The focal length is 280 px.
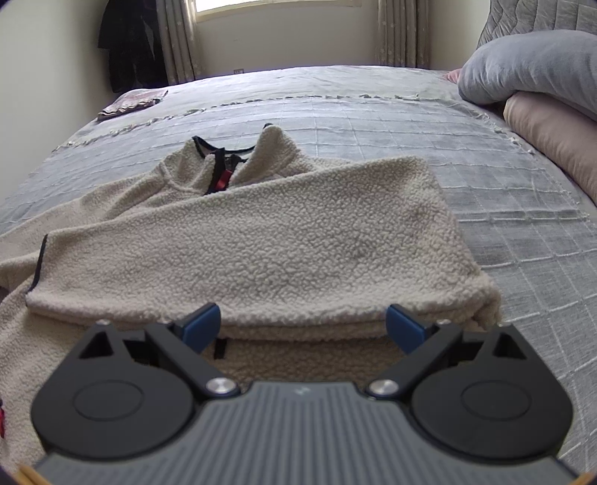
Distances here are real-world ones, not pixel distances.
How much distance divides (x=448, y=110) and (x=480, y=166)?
33.3cm

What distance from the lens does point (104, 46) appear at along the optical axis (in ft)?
4.279

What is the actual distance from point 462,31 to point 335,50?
1057 millimetres

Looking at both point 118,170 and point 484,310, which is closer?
point 484,310

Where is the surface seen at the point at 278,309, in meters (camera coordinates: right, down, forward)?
(-0.016, 0.047, 0.186)

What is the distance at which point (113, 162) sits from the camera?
1.619 feet

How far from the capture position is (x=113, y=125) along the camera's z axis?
2.556ft

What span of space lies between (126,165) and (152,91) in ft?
2.974

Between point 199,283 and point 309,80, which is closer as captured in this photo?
point 199,283

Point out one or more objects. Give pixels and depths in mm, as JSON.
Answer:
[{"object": "small folded cloth", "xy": [131, 101], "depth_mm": 944}, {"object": "cream fleece pullover", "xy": [284, 243], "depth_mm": 243}, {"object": "grey quilted bed", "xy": [373, 112], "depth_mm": 578}]

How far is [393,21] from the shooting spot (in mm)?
1576

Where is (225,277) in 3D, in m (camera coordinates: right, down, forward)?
(-0.061, 0.029, 0.215)

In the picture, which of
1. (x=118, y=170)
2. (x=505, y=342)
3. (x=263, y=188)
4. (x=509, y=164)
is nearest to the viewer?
(x=505, y=342)

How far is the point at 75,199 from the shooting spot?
0.361 m

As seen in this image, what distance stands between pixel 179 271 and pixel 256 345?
3.79 inches

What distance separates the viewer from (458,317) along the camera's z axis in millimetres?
155

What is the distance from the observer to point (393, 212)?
10.15 inches

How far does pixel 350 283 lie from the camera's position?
208mm
